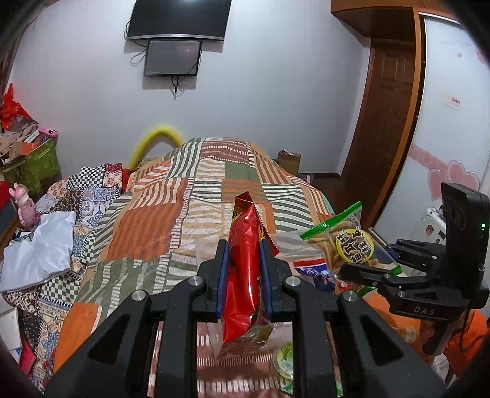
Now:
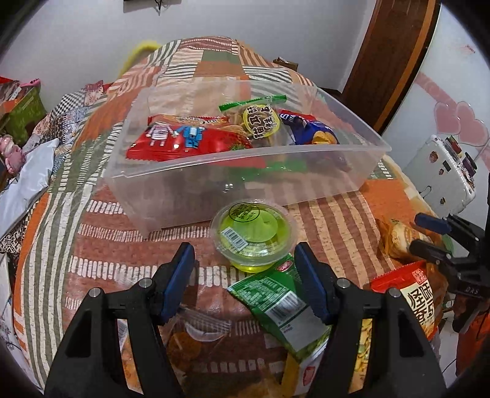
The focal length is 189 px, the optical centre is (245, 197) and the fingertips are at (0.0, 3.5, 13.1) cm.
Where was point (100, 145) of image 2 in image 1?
[149, 274]
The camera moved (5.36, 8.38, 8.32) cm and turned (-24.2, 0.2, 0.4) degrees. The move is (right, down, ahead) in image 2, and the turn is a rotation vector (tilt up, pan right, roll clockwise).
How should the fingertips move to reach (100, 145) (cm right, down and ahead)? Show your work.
Same point in image 1: (149, 274)
Lens distortion: too large to triangulate
Depth by eye ≈ 20.5 cm
Right of the camera ≈ -21.0 cm
Down from the camera ≈ -7.5 cm
From the fingertips = (right, down, depth) - fingertips = (-21.0, -7.5, 20.5) - (0.0, 3.5, 13.1) = (-21.0, -11.0, 7.4) cm
Between the fingers? no
